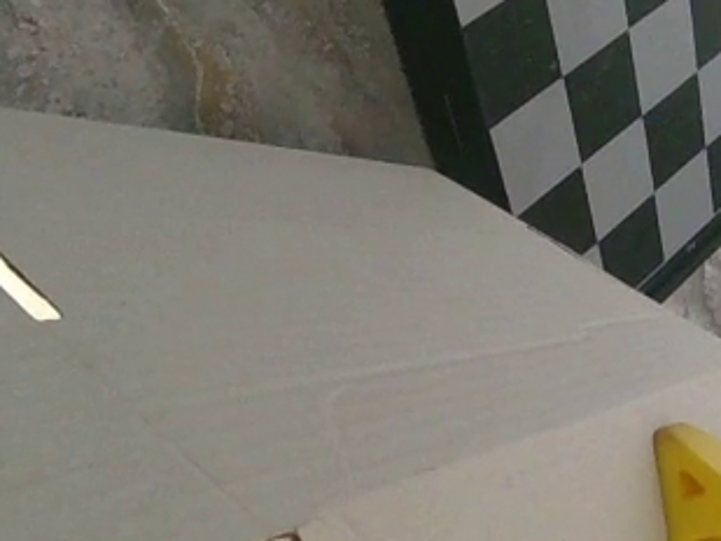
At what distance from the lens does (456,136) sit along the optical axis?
1.125 feet

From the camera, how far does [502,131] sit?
0.327 m

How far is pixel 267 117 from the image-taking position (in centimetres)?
31.5

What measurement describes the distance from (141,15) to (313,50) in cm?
6.2

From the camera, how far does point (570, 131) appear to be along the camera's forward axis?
1.145 feet

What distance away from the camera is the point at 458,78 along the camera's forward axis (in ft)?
1.044

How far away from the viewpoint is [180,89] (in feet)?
0.964

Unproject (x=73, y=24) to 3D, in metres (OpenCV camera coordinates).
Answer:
(-0.080, -0.070, 0.269)

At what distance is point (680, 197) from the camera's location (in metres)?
0.408

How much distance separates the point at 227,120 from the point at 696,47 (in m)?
0.207

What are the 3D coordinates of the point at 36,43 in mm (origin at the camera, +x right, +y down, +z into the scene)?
(-89, -63, 265)

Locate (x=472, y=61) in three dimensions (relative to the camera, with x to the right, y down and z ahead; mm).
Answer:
(38, -71, 308)

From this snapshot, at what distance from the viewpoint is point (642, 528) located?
16.5 cm

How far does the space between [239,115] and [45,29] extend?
0.067 m

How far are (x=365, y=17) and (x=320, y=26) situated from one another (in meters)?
0.019

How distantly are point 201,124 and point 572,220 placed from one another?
0.506ft

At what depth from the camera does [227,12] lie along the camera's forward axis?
29.5 centimetres
